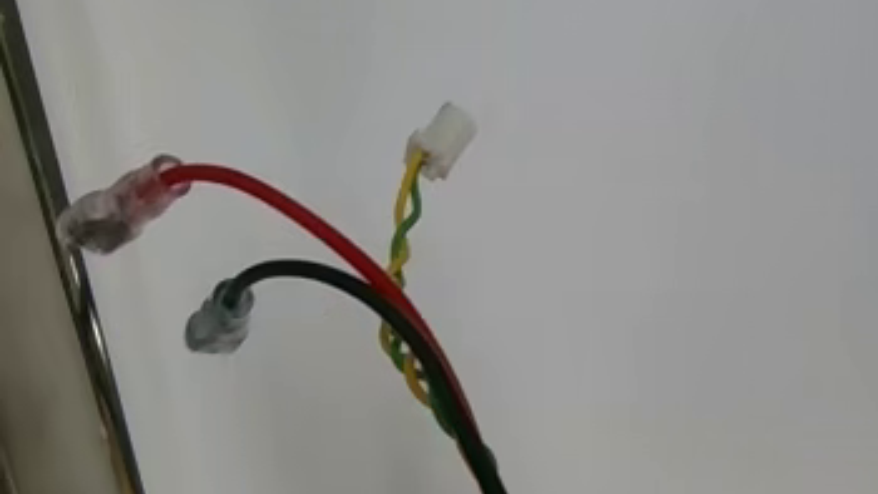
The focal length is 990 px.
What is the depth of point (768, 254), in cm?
20.3
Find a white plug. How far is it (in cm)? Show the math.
Pixel: (450, 134)
Opposite edges: (424, 160), (465, 113)
Size in the image = √((465 - 424)² + (160 - 113)²) = 62 px
True size ≈ 1.2 cm
Distance from the camera = focal length × true size / size in the image = 990 × 1.2 / 62 = 19.2 cm
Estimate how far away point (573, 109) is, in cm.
19.3
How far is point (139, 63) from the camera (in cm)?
19.0
